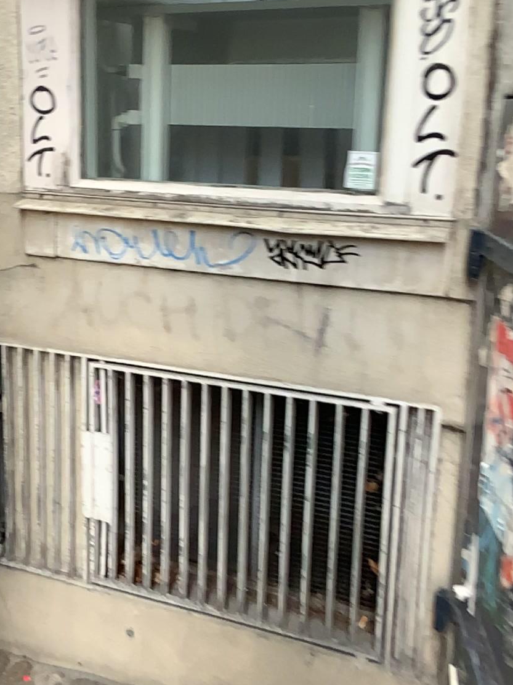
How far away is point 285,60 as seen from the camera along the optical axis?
2.25 metres

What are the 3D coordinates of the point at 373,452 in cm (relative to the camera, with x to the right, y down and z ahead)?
(25, 24, 216)

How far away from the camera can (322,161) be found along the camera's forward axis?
6.82ft

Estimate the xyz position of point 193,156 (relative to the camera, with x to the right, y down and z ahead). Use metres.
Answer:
(-0.14, -0.41, 2.16)

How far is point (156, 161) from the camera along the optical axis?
91.5 inches

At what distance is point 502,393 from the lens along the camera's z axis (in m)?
1.76

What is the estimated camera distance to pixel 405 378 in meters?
2.04

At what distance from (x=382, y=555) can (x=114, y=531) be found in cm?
68

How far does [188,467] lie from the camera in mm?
2295

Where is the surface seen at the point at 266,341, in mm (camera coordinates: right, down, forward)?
(22, -1, 2151)

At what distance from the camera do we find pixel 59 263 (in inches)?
92.3

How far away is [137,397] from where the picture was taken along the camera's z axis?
2.43 meters

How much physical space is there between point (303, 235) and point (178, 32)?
573 mm

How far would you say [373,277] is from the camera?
6.58 ft
